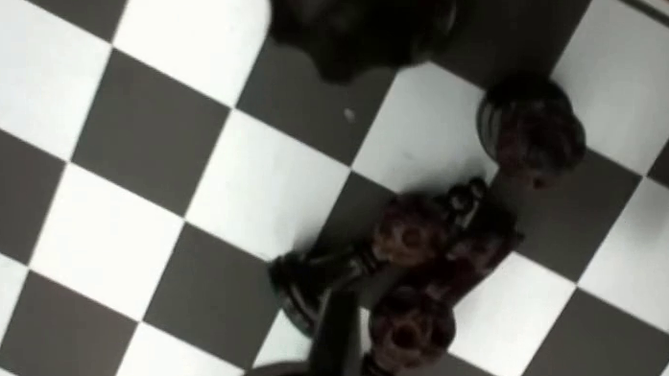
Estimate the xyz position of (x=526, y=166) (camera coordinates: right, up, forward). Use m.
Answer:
(0.043, 0.005, 0.155)

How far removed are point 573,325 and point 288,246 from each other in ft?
0.31

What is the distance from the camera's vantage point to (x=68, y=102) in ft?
0.75

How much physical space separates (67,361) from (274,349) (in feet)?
0.23

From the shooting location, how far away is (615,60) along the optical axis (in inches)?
7.81

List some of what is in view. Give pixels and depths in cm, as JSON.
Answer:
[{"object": "chessboard", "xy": [664, 260], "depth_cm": 20.7}]

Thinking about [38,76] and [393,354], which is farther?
[38,76]

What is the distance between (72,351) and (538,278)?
0.516 feet

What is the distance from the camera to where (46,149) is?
0.23 metres

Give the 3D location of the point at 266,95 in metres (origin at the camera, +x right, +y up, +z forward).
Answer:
(-0.020, 0.027, 0.218)

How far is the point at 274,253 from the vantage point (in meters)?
0.23

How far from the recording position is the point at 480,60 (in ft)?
0.67

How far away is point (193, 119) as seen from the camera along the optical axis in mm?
223

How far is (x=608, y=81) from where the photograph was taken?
0.20 m

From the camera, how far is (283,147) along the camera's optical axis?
0.22m

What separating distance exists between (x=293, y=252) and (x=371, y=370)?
0.04 m

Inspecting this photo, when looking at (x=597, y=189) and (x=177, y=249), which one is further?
(x=177, y=249)
